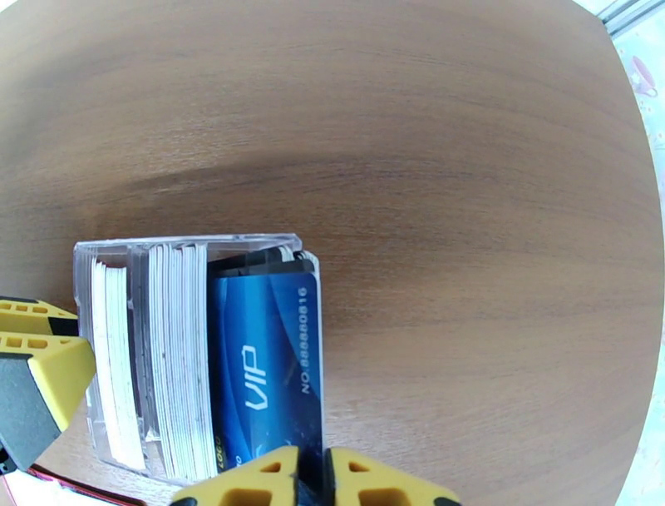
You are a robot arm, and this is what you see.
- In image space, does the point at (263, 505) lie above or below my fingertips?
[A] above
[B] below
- B
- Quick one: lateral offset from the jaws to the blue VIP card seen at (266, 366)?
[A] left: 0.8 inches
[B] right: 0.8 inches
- A
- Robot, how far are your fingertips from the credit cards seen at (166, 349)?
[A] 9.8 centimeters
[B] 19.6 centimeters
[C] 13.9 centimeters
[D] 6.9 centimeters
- D
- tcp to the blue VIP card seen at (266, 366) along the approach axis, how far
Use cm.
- 1.9 centimeters.
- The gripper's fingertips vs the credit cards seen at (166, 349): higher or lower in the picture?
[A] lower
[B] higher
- A
